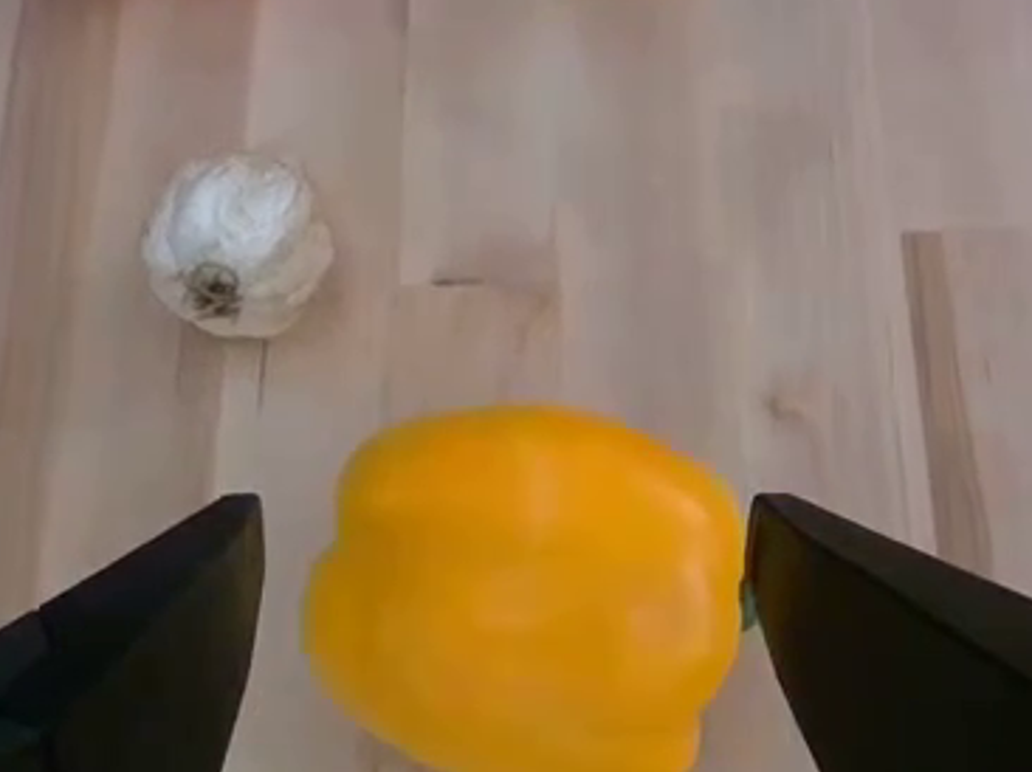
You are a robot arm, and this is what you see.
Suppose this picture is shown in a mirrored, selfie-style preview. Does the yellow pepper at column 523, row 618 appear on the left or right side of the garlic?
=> left
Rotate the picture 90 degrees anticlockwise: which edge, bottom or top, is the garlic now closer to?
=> bottom
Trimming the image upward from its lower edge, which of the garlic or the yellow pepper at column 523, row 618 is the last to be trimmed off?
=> the garlic
